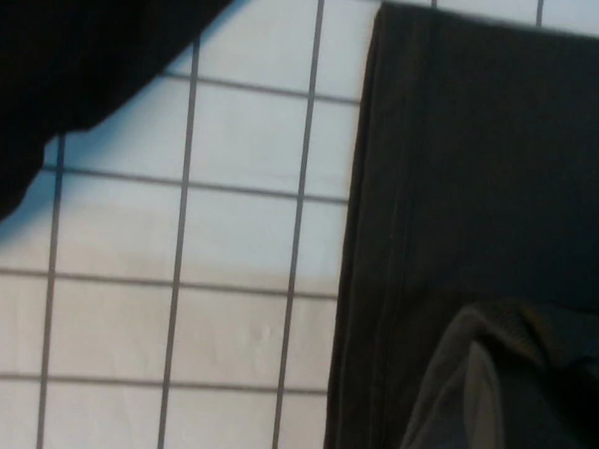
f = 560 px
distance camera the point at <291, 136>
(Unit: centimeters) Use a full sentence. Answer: Seen from the camera, the point at <291, 136> lies at a depth of 22.8 cm.
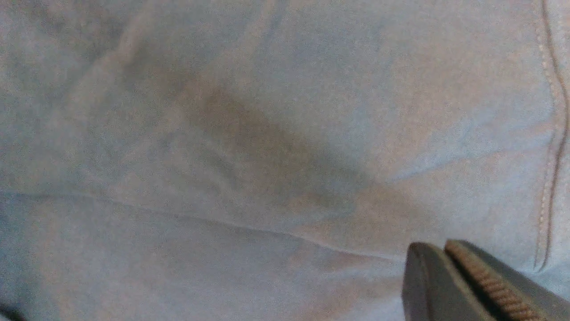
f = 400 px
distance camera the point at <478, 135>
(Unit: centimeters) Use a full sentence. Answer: Seen from the camera, the point at <478, 135> lies at a depth of 15.8 cm.
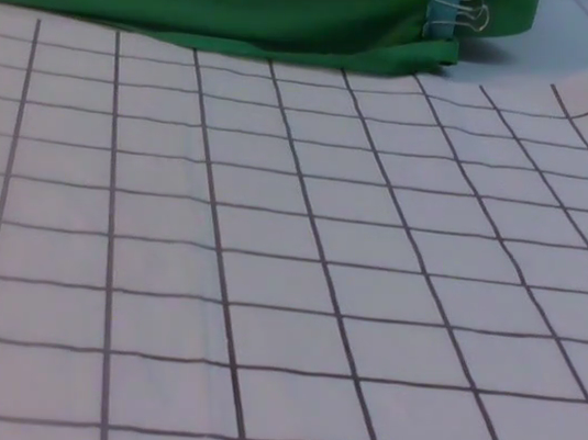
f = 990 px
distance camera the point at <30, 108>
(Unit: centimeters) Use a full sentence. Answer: Seen from the camera, the point at <30, 108> lies at a depth of 50.3 cm.
